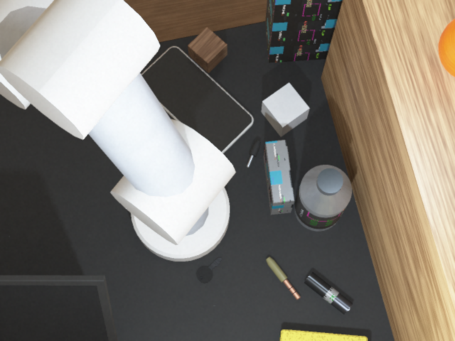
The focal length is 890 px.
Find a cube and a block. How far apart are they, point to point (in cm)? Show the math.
Cube: at (207, 50), depth ≈ 119.5 cm
Block: at (285, 109), depth ≈ 116.7 cm
Offset across the image ≈ 13.1 cm
Depth offset = 119.5 − 116.7 = 2.8 cm
Straight-line distance = √(offset across the image² + depth offset²) = √(13.1² + 2.8²) = 13.4 cm
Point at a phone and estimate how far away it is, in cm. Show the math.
Position in the image: (196, 99)
Edge pixels: (154, 62), (237, 139)
Apparent size = √((237 − 154)² + (139 − 62)²) = 113 px
Actual size ≈ 15.8 cm
Depth = focal length × actual size ÷ apparent size = 890 × 15.8 ÷ 113 = 124.4 cm
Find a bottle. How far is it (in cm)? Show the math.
Position in the image: (322, 197)
Edge pixels: (298, 190), (346, 206)
Apparent size = √((346 − 298)² + (206 − 190)²) = 51 px
Actual size ≈ 6.0 cm
Depth = focal length × actual size ÷ apparent size = 890 × 6.0 ÷ 51 = 104.7 cm
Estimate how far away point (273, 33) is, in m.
1.130
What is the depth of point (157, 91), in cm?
121.2
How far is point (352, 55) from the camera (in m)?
1.000
